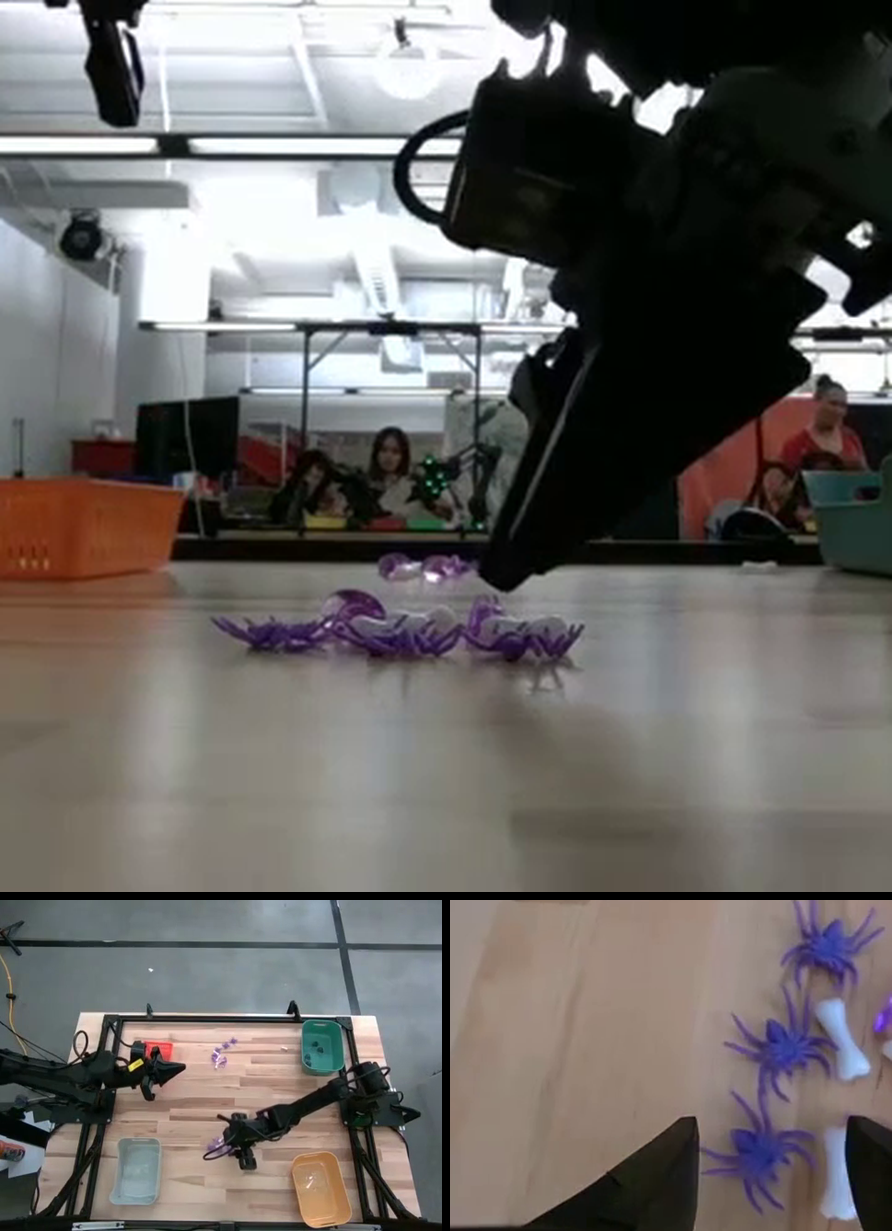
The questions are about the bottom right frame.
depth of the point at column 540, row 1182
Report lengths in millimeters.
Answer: 145
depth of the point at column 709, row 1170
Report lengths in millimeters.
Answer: 130
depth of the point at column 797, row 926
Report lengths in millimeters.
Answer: 140
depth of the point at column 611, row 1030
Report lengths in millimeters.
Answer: 151
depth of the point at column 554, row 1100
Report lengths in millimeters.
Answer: 151
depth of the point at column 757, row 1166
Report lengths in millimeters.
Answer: 126
